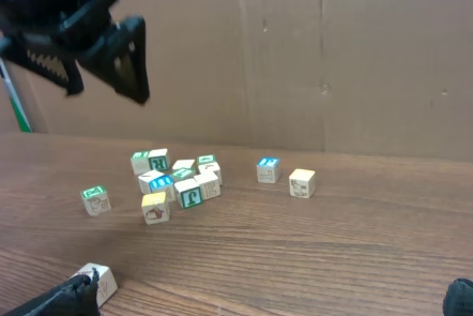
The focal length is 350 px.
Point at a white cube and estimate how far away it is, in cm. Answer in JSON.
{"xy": [107, 286], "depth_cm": 34.8}
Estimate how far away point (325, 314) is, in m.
0.31
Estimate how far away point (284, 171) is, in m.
0.58
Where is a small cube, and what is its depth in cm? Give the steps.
Position in the image: (302, 178)
Endpoints: (302, 169), (302, 197)
Size in the image = 197 - 169 = 28 px
Real size ≈ 4.0 cm
Distance from the camera = focal length × real size / size in the image = 350 × 4.0 / 28 = 50.0 cm
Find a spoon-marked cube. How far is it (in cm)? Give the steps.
Position in the image: (155, 201)
Endpoints: (153, 194), (158, 222)
Size in the image = √((158 - 153)² + (222 - 194)²) = 28 px
Real size ≈ 3.8 cm
Distance from the camera = focal length × real size / size in the image = 350 × 3.8 / 28 = 47.5 cm
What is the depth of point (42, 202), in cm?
54.7
